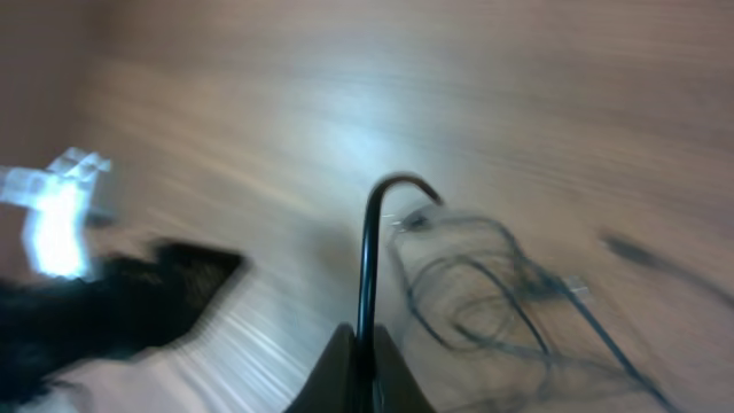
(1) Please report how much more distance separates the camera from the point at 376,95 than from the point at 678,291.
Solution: about 13.0 centimetres
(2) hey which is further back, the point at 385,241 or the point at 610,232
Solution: the point at 385,241
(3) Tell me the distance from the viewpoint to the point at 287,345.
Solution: about 38.0 centimetres
